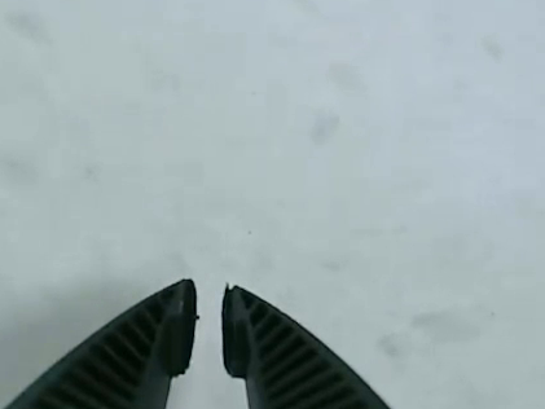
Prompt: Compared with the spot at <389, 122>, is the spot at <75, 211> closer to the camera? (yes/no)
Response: Yes.

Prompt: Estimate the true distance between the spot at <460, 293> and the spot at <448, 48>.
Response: Approx. 8.2 cm.

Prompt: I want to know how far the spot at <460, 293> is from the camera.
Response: Approx. 20.1 cm.

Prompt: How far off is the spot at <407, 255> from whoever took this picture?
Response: Approx. 19.7 cm.

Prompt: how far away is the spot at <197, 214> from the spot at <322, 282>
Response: Approx. 4.6 cm.

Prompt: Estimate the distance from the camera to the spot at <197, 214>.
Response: Approx. 18.0 cm.

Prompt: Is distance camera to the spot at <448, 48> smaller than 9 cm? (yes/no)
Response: No.

